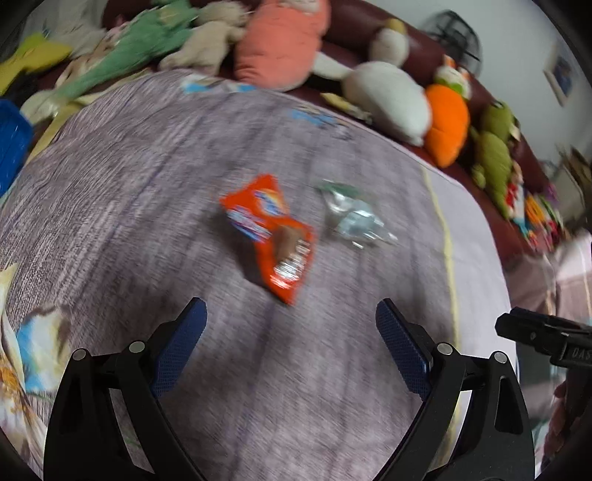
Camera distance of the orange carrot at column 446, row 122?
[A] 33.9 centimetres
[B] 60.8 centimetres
B
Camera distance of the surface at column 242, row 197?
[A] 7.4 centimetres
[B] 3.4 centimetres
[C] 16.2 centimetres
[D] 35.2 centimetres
C
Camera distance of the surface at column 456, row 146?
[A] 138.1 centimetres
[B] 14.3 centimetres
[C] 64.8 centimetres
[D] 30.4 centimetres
C
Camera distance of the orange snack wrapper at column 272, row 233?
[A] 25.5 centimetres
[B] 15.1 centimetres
B
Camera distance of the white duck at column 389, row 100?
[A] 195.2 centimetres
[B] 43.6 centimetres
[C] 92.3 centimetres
B
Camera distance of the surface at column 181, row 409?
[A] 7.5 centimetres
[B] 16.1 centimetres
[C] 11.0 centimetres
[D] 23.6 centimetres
C
